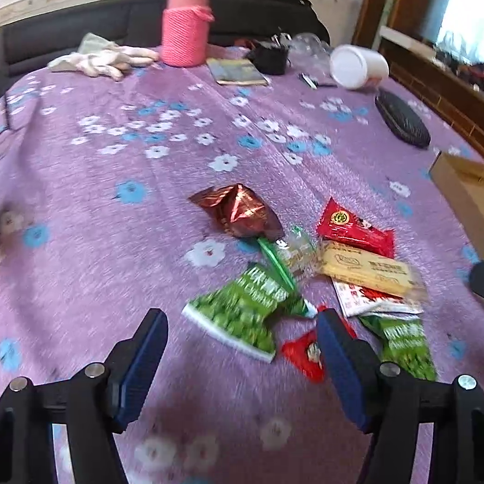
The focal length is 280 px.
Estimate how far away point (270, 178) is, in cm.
24.5
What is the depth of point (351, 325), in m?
0.168
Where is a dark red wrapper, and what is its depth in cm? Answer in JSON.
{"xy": [238, 208], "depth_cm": 17.6}
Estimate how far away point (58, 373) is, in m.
0.121
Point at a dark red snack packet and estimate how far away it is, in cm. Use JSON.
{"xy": [339, 225], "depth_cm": 20.3}
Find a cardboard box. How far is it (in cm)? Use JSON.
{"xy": [482, 196], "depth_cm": 31.2}
